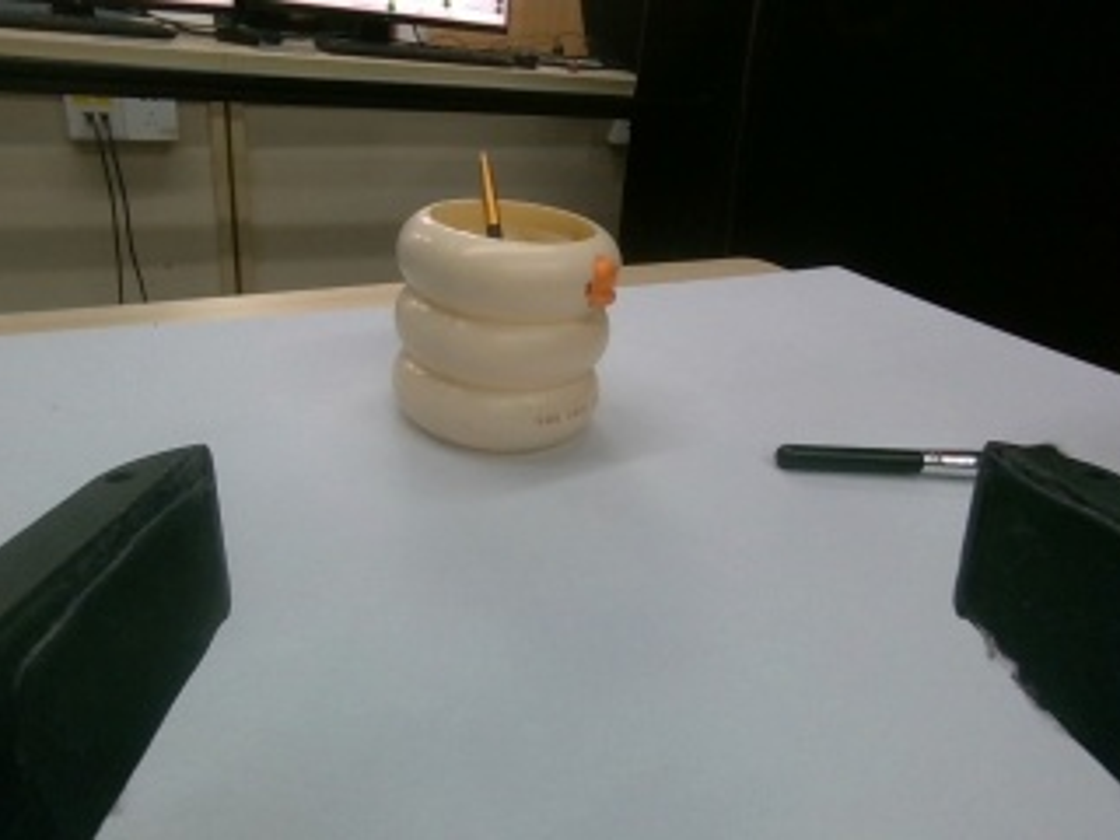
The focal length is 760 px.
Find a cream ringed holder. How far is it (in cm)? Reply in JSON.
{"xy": [502, 327], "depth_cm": 32.4}
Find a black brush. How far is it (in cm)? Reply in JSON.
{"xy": [876, 460], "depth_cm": 37.2}
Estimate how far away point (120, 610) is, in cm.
6.8
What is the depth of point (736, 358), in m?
0.49
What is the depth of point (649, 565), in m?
0.29
